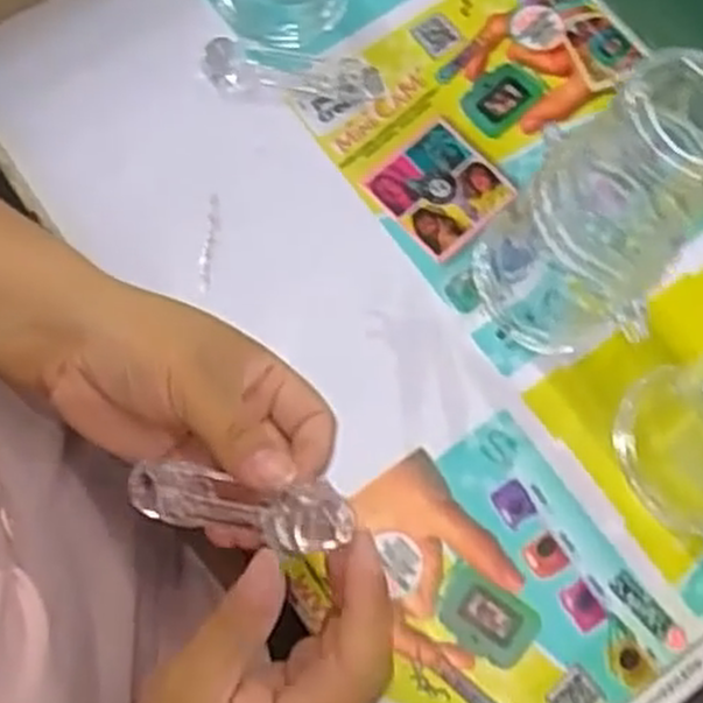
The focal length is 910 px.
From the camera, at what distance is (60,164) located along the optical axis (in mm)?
470

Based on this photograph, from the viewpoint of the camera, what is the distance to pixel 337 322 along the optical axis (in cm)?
46.9

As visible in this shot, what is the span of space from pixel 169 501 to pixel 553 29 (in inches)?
13.63

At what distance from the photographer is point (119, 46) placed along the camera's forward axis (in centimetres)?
49.4

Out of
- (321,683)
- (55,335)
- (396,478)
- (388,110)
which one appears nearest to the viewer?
(321,683)

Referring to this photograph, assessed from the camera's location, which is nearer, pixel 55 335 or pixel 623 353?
pixel 55 335

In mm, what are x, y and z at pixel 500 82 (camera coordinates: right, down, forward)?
(83, -150, 508)

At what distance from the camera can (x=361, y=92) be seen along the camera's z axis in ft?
1.611

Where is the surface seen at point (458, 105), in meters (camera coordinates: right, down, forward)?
(0.059, -0.136, 0.504)

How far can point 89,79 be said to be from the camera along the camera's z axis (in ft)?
1.602

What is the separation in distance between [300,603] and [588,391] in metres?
0.176

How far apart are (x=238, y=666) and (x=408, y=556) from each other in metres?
0.137

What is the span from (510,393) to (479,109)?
15.8cm

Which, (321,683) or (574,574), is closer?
(321,683)

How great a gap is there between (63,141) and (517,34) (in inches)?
10.27

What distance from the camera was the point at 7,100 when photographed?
0.475 metres

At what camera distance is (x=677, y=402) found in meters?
0.453

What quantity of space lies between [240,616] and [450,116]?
11.77 inches

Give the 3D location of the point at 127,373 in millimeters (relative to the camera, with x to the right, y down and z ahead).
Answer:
(-84, 8, 337)

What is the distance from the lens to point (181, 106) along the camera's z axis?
490 millimetres

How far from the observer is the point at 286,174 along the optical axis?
0.485 m

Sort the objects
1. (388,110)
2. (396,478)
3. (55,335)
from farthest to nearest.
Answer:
(388,110), (396,478), (55,335)

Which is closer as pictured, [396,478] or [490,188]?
[396,478]
